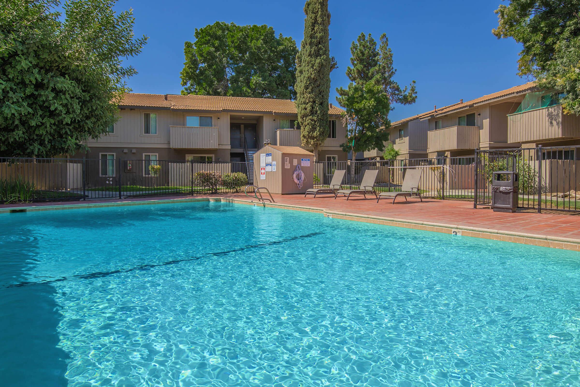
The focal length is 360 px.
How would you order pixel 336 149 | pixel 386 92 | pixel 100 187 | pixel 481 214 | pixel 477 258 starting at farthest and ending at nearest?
pixel 386 92, pixel 336 149, pixel 100 187, pixel 481 214, pixel 477 258

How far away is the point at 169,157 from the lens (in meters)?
27.1

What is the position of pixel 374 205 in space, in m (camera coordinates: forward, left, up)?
(12.89, -3.04, -0.43)

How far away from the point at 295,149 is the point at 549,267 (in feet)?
47.7

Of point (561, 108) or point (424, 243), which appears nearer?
point (424, 243)

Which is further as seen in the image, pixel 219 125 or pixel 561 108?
pixel 219 125

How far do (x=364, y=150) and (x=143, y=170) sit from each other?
53.8 feet

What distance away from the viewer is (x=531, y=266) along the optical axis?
565 cm

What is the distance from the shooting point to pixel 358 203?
13664 mm

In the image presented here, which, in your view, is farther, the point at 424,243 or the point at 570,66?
the point at 570,66

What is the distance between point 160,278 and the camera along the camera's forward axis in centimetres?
523

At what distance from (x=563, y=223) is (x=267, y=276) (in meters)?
7.08

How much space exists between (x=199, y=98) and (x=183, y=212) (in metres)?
19.8

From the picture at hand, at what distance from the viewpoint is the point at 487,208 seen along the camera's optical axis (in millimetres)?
11492

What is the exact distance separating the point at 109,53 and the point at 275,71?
25355mm

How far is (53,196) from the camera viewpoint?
16.3 metres

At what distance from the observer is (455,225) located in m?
8.12

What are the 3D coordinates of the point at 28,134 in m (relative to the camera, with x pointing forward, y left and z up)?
(15.45, 11.27, 2.52)

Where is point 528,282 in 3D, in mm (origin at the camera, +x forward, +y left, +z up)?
(4914, -3271, -1223)

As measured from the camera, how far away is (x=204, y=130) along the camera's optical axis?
26.3m

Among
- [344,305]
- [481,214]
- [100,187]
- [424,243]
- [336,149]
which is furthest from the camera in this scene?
[336,149]

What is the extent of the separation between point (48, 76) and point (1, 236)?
31.2 feet

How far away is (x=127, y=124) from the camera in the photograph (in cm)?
2603
